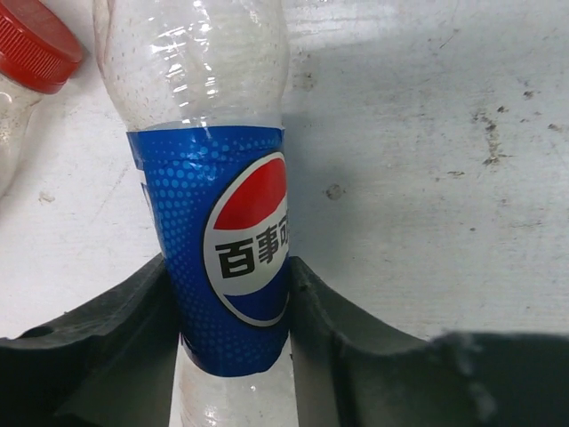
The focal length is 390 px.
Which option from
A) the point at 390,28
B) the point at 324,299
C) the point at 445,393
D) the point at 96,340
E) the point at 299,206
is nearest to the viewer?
the point at 445,393

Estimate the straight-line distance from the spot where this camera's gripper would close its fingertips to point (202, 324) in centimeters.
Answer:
3.4

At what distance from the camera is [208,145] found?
9.9 centimetres

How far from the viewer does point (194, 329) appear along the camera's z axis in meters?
0.120

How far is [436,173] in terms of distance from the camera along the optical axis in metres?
0.159

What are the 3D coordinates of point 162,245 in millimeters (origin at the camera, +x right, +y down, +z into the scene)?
(-38, 10, 116)

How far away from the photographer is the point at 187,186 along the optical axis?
10.2cm

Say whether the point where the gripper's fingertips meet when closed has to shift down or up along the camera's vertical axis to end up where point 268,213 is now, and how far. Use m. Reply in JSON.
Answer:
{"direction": "up", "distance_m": 0.019}

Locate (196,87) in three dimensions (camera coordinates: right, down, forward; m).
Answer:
(-0.023, -0.033, 0.101)

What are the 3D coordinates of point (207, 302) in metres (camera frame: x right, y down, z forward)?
(-0.023, 0.027, 0.114)

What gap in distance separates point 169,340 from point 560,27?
167 millimetres

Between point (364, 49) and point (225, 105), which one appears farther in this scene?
point (364, 49)

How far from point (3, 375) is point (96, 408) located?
0.026m

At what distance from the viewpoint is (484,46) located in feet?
0.470

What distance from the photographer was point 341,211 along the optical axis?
0.549 feet

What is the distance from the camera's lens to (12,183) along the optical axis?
175mm

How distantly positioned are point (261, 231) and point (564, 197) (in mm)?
124

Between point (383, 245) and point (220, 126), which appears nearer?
point (220, 126)

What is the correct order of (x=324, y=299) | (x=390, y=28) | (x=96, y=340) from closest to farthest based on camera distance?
(x=96, y=340) → (x=324, y=299) → (x=390, y=28)

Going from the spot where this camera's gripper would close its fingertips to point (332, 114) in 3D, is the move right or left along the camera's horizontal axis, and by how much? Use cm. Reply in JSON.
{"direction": "right", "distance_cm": 3.9}

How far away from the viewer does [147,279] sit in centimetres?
10.8

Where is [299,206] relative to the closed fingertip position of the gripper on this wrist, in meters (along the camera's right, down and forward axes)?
(0.026, -0.022, 0.020)

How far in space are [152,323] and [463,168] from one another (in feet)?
0.424

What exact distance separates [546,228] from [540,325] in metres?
0.046

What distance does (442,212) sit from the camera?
0.164 metres

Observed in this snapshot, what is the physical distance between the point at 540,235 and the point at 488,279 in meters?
0.027

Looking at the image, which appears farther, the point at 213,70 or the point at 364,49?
the point at 364,49
